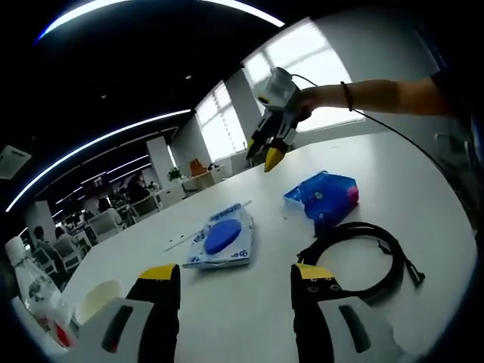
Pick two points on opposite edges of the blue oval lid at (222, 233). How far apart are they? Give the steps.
Real span ≈ 8.3 cm
Endpoints: (205, 246), (239, 222)
Span in the image = √((239 - 205)² + (246 - 222)²) = 42 px
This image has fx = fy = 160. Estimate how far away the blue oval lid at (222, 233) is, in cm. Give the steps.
Distance = focal length × real span / span in the image = 160 × 8.3 / 42 = 31.6 cm
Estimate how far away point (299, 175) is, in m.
0.579
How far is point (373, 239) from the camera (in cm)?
15.1
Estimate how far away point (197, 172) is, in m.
3.369
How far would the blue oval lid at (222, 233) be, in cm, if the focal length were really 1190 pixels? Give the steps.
Distance = focal length × real span / span in the image = 1190 × 8.3 / 42 = 235.2 cm
